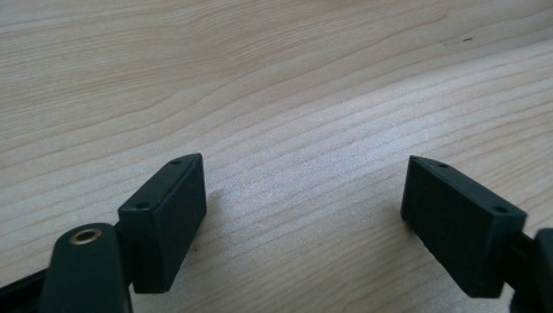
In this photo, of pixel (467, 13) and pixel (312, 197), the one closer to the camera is pixel (312, 197).
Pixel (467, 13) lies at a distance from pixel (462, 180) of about 14.0 cm.
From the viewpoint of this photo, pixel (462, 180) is 7.2 cm away.
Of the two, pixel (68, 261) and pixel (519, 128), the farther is pixel (519, 128).
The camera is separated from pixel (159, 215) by 6.2 cm.
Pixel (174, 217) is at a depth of 7.0 cm.
